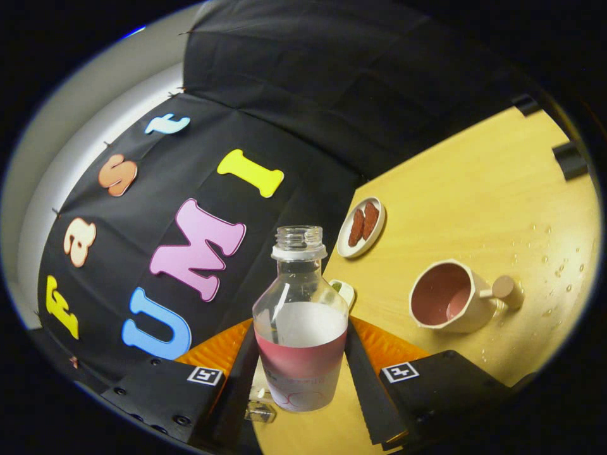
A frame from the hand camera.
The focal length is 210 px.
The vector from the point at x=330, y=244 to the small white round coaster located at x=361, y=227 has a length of twenty-four centimetres.
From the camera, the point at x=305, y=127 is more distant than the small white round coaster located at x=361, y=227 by thirty-three centimetres.
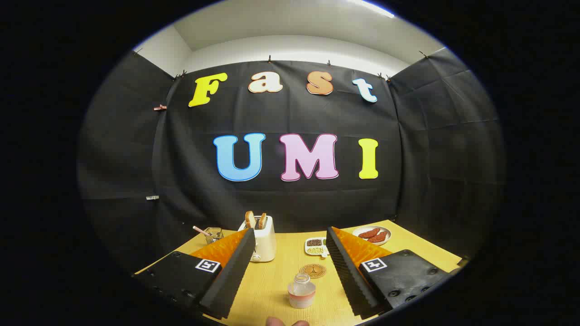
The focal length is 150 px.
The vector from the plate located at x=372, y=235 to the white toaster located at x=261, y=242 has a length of fifty-one centimetres.
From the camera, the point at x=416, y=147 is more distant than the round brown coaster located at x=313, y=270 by forty-six centimetres.
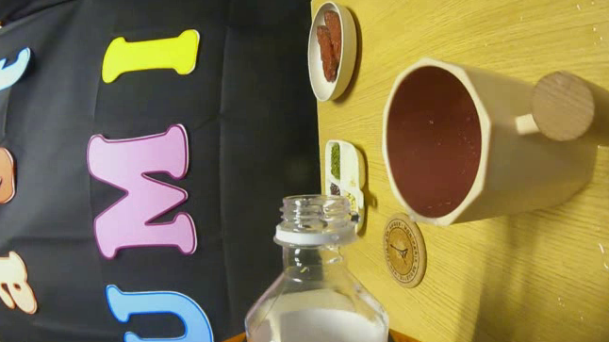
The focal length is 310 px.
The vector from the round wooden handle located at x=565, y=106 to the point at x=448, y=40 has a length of twenty-five centimetres.
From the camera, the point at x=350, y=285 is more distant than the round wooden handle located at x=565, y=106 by six centimetres.
